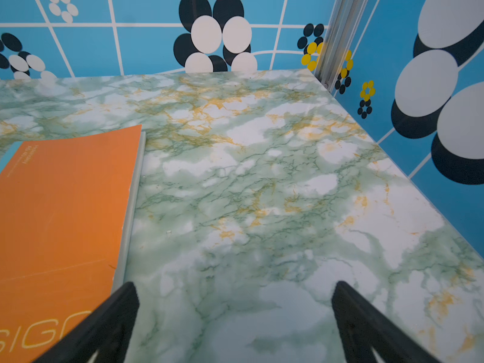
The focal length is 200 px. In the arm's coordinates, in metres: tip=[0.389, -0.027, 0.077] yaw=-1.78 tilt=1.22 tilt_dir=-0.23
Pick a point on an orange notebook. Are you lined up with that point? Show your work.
Orange notebook: pixel (27, 252)
Where the gripper would land if lowered vertically: (222, 323)
Error right in the picture: about -0.156 m
Error up in the picture: about 0.041 m
Picture right, in the arm's axes = (cos(yaw), sin(yaw)) = (cos(-1.78), sin(-1.78)) = (-0.208, -0.978)
Picture up, in the arm's axes = (-sin(yaw), cos(yaw)) = (0.978, -0.208)
Move = error right * picture right + error up * picture up = -0.156 * (-0.208, -0.978) + 0.041 * (0.978, -0.208) = (0.073, 0.144) m
New position = tip + move = (0.389, -0.027) + (0.073, 0.144) = (0.462, 0.117) m
Length of the move = sqrt(0.073^2 + 0.144^2) = 0.161 m
Lined up (within 0.02 m)? 0.161 >= 0.02, so no
